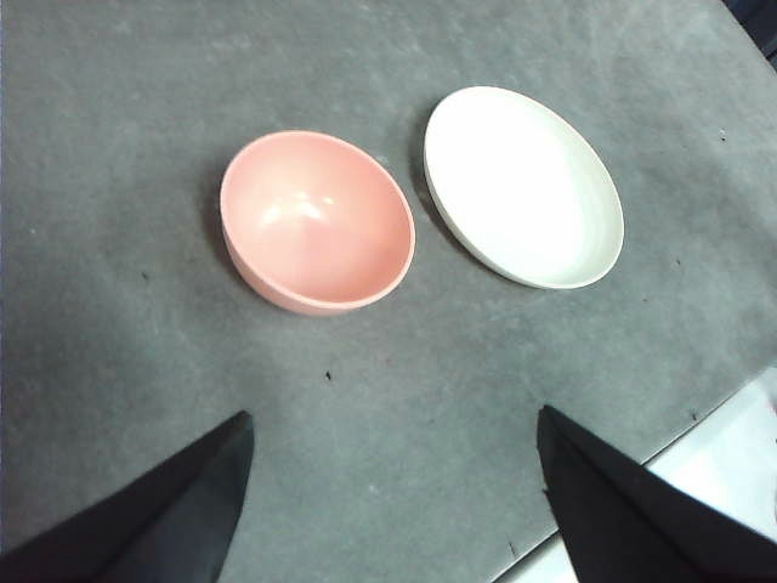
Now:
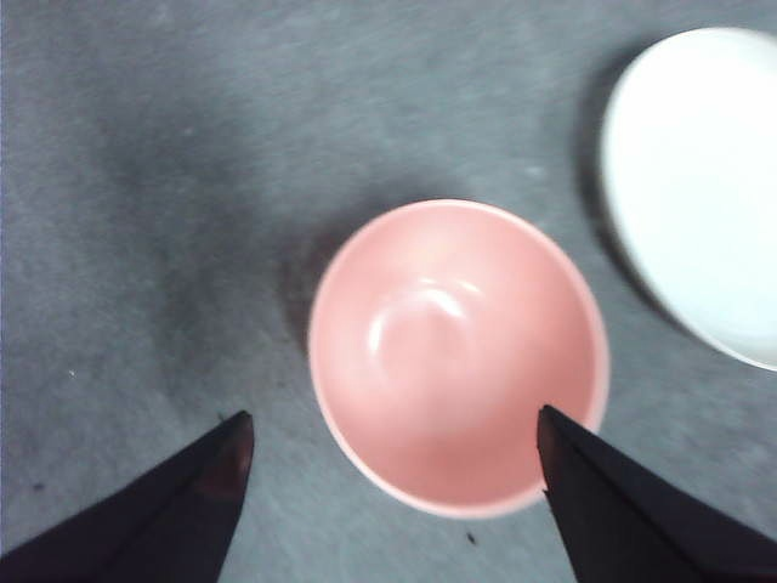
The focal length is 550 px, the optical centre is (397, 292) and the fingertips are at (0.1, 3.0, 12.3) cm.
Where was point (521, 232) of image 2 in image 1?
[367, 162]
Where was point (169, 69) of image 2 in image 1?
[125, 58]
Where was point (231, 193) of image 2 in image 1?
[164, 137]
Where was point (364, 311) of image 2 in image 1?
[257, 205]
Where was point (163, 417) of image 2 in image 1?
[100, 269]
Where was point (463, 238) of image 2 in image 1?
[327, 164]
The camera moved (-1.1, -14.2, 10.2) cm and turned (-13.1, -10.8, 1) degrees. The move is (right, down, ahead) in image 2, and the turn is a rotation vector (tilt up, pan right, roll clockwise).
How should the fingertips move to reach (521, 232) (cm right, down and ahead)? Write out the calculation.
Match in image 1: (367, 162)
Lens distortion: small
Without the rotation = (367, 162) rotated by (13.1, 10.8, -1) degrees = (470, 17)
Shift in y = 17 - 232 = -215 px
Pixels from centre = 17 - 292 = -275 px
Depth = (focal length × move down - pixels from centre × move ahead) / shift = (550 × (-14.2) - (-275) × 10.2) / (-215) = (-7810 - (-2805)) / (-215) = -5005 / (-215) = 23.3 cm
Right of the camera = (x - centre x) × depth / focal length = (521 - 397) × 23.3 / 550 = 5.3 cm
Down from the camera = (y - centre y) × depth / focal length = (232 - 292) × 23.3 / 550 = -2.5 cm
Offset = (right, down, depth) - fingertips = (5.3, -2.5, 23.3) - (0.1, 3.0, 12.3) = (5.2, -5.5, 11.0) cm
Between the fingers? no
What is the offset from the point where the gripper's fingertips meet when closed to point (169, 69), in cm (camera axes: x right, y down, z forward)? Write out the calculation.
Match in image 1: (125, 58)
Lens distortion: small
Without the rotation = (125, 58) rotated by (13.1, 10.8, -1) degrees = (213, -79)
Shift in y = -79 - 69 = -148 px
Pixels from centre = -79 - 292 = -371 px
Depth = (focal length × move down - pixels from centre × move ahead) / shift = (550 × (-14.2) - (-371) × 10.2) / (-148) = (-7810 - (-3784.2)) / (-148) = -4025.8 / (-148) = 27.2 cm
Right of the camera = (x - centre x) × depth / focal length = (169 - 397) × 27.2 / 550 = -11.3 cm
Down from the camera = (y - centre y) × depth / focal length = (69 - 292) × 27.2 / 550 = -11.0 cm
Offset = (right, down, depth) - fingertips = (-11.3, -11.0, 27.2) - (0.1, 3.0, 12.3) = (-11.4, -14.0, 14.9) cm
Between the fingers? no
